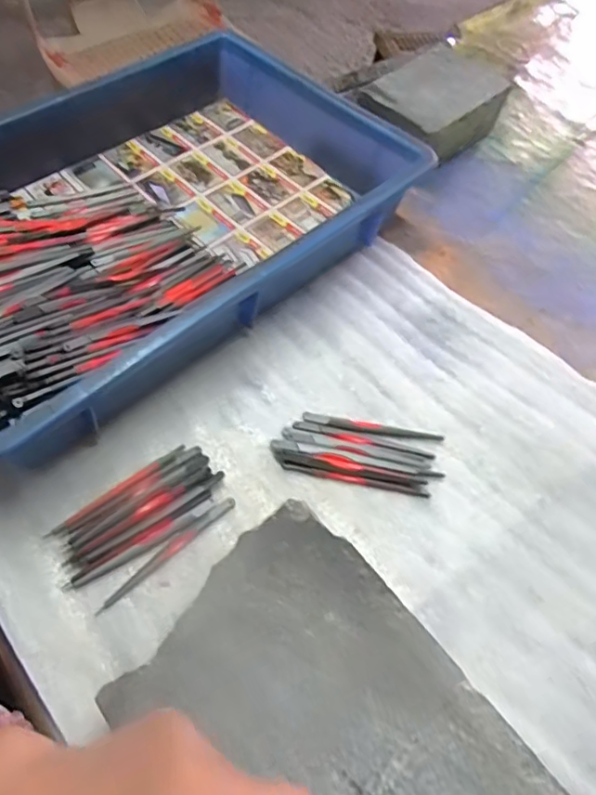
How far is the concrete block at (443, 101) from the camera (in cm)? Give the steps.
Edges: (389, 70), (485, 137)
Real size ≈ 12.7 cm
Apparent size = √((485 - 389)² + (137 - 70)²) = 117 px
Focal length ≈ 560 px
Distance = focal length × real size / apparent size = 560 × 12.7 / 117 = 60.8 cm
